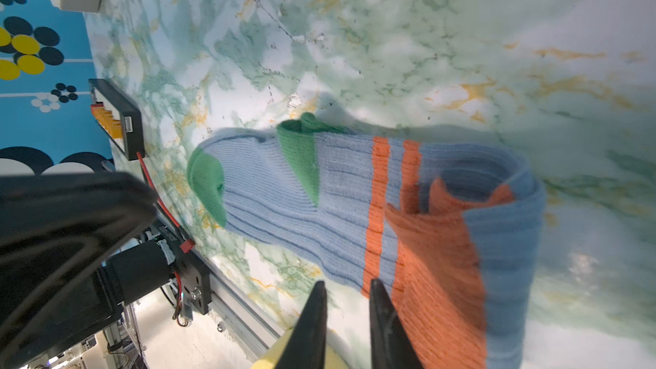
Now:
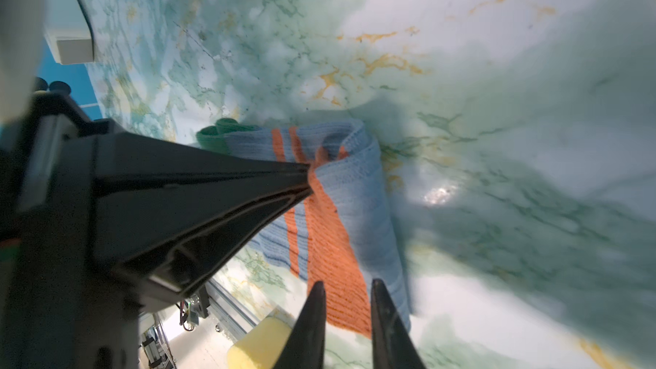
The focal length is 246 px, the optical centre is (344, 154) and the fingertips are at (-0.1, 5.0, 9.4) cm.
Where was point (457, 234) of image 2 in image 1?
[622, 290]
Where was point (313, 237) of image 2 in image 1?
[411, 271]
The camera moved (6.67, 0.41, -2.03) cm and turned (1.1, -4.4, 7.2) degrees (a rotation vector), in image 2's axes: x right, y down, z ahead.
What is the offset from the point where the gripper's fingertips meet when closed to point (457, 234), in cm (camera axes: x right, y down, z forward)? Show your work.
Match in image 1: (622, 290)
Lens distortion: small
Without the rotation = (622, 290) rotated by (-1.1, 4.4, -7.2) degrees = (690, 269)
Disparity in x = 690 - 457 = 233 px
Pixels from centre = 690 - 344 = 346 px
Depth = (focal length * move right - pixels from centre * move ahead) / disparity = (246 * 6.67 - 346 * (-2.03)) / 233 = (1640.82 - (-702.38)) / 233 = 2343.2 / 233 = 10.1 cm
Right of the camera: about 4.5 cm
Down from the camera: about 3.1 cm
From the fingertips = (right, down, depth) - fingertips = (4.5, 3.1, 10.1) - (-0.1, 5.0, 9.4) = (4.6, -1.9, 0.7) cm
Would closing now pinch that exact spot? maybe
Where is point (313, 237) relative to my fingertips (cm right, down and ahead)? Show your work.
Match in image 1: (411, 271)
Lens distortion: small
Without the rotation = (411, 271) rotated by (-1.1, 4.4, -7.2) degrees = (448, 269)
Disparity in x = 448 - 313 = 135 px
Pixels from centre = 448 - 344 = 104 px
Depth = (focal length * move right - pixels from centre * move ahead) / disparity = (246 * 6.67 - 104 * (-2.03)) / 135 = (1640.82 - (-211.12)) / 135 = 1851.94 / 135 = 13.7 cm
Right of the camera: about -1.7 cm
Down from the camera: about 4.4 cm
From the fingertips = (right, down, depth) - fingertips = (-1.7, 4.4, 13.7) - (-0.1, 5.0, 9.4) = (-1.6, -0.6, 4.3) cm
Would closing now pinch that exact spot? no
